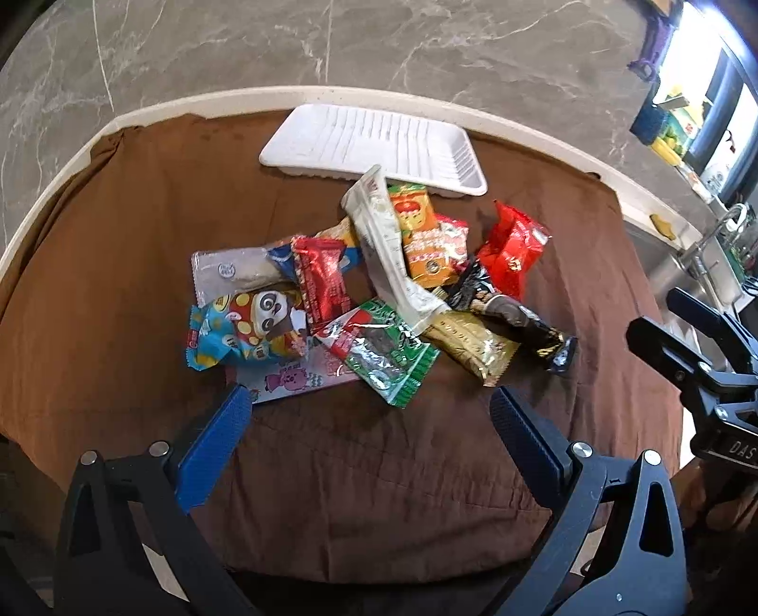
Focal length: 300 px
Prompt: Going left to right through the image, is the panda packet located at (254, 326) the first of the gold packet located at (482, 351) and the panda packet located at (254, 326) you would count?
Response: yes

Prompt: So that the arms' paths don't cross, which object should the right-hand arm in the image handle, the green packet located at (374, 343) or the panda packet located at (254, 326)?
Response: the green packet

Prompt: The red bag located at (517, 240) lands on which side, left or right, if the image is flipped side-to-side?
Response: left

